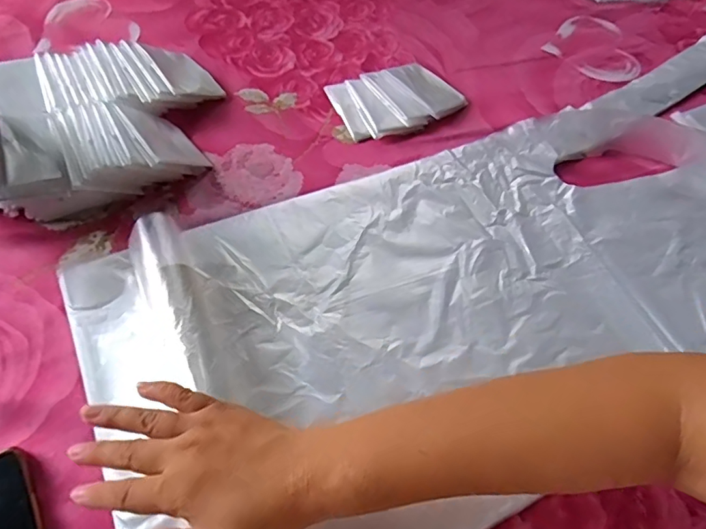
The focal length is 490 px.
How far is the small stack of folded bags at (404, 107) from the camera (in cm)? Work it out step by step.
Edge pixels: (339, 115), (457, 90)
Physical span ≈ 13.3 cm
Apparent span = sqrt((457 - 339)^2 + (115 - 90)^2) = 121 px
Distance from the camera = focal length * physical span / apparent span = 490 * 13.3 / 121 = 53.9 cm
